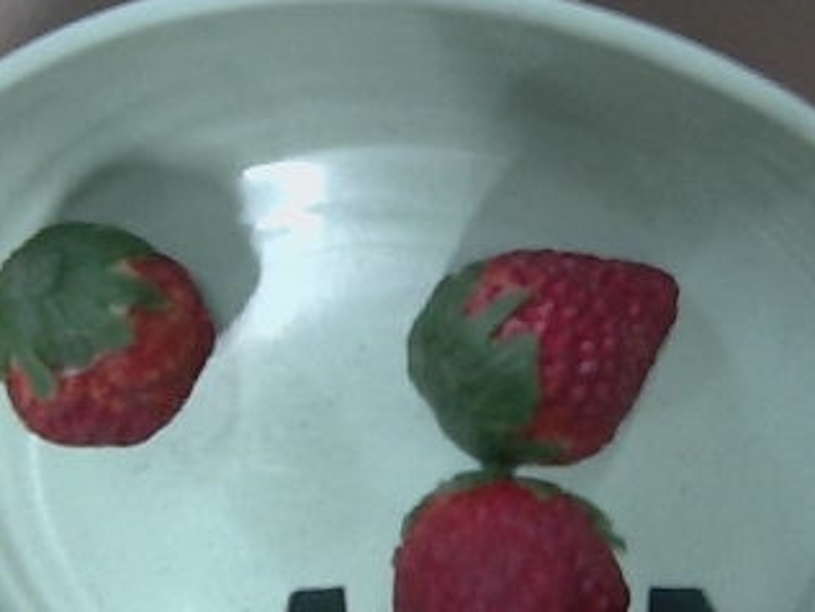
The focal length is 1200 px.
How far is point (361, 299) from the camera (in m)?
0.18
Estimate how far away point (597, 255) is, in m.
0.17
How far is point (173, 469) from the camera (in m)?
0.20
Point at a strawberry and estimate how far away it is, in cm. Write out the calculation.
Location: (93, 333)
Opposite edges: (31, 430), (149, 246)
Size in pixels = √((149 − 31)² + (430 − 246)²) = 219 px
Real size ≈ 3.0 cm
Depth = focal length × real size / size in pixels = 1200 × 3.0 / 219 = 16.4 cm
